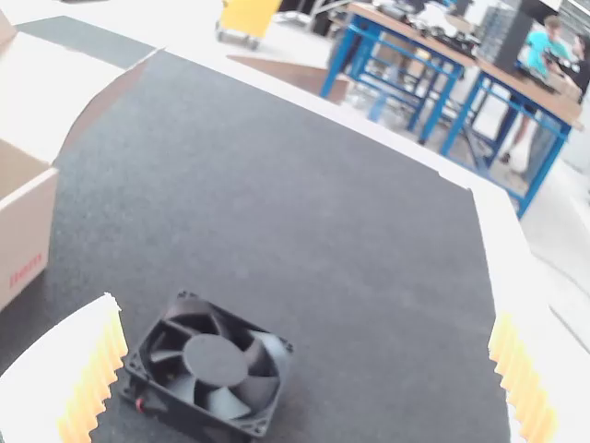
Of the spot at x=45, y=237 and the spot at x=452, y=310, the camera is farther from the spot at x=452, y=310.
